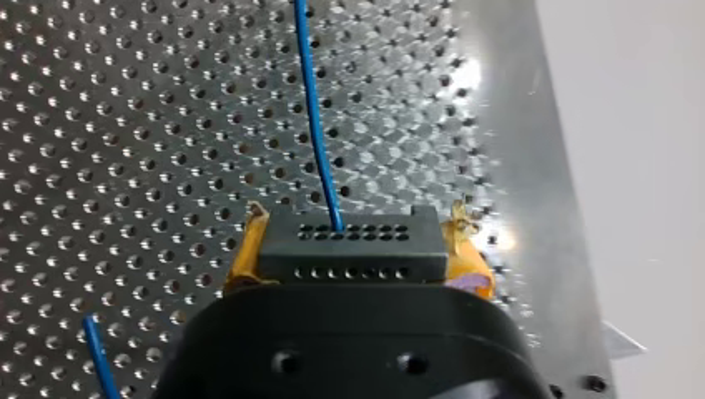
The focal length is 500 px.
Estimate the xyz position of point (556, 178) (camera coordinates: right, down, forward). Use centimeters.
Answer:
(13.7, -1.8, 33.4)

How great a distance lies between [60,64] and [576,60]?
341mm

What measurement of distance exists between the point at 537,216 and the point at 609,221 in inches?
2.18

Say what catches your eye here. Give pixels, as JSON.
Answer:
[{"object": "connector", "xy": [345, 241]}]

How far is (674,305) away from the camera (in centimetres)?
34.8

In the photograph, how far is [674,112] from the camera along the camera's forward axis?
0.344 m

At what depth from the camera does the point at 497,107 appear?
334mm

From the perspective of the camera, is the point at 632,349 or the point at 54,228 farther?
the point at 632,349

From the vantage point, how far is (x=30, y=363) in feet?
1.034

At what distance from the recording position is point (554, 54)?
341mm

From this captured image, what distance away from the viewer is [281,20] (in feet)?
1.077

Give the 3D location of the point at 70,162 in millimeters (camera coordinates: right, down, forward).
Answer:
(-180, -28, 321)

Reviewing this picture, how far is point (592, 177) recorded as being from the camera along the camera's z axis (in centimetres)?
34.4

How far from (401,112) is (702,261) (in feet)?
0.769

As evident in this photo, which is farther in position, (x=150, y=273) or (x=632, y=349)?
(x=632, y=349)

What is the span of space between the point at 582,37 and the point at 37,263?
0.389 m

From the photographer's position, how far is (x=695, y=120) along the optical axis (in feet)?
1.130
